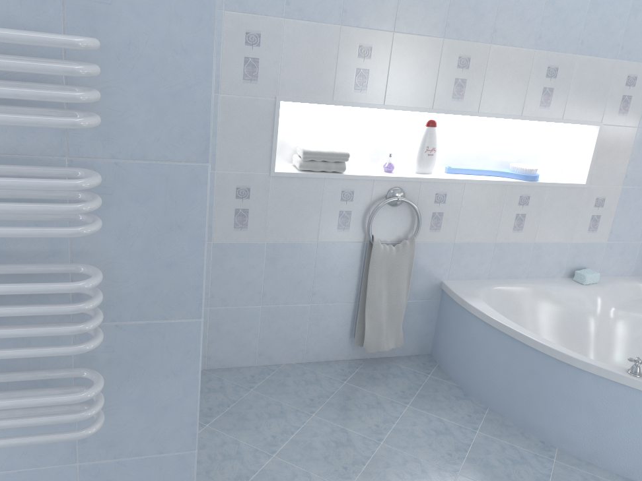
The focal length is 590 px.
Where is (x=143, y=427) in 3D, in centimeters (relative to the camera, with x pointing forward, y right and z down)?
(128, -39, 41)

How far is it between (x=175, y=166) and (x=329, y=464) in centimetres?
163

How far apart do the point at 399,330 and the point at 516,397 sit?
2.21ft

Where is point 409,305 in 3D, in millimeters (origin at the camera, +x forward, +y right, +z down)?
(3136, 476, 347)

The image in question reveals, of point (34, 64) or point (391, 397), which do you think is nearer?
point (34, 64)

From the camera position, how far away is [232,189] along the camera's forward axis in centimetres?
264

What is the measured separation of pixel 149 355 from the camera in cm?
123

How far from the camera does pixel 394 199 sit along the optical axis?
2.84 metres

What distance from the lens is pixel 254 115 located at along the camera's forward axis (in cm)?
256

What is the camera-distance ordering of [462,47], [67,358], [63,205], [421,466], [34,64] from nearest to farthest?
[34,64]
[63,205]
[67,358]
[421,466]
[462,47]

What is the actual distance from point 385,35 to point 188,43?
68.6 inches

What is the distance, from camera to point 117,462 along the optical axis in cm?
129

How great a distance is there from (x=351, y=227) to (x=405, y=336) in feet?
2.42

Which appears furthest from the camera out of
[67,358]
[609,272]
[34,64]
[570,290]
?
[609,272]

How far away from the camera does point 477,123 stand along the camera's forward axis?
3111mm

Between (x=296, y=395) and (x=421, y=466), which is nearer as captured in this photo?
(x=421, y=466)

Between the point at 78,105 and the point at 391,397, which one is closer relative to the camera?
the point at 78,105

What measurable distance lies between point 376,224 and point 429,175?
371mm

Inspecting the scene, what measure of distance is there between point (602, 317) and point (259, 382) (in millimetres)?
1902

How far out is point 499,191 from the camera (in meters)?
3.07

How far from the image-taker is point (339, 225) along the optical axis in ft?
9.37

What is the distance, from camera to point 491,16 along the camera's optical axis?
273cm

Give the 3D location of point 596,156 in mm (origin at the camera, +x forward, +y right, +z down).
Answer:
(3175, 1495, -456)
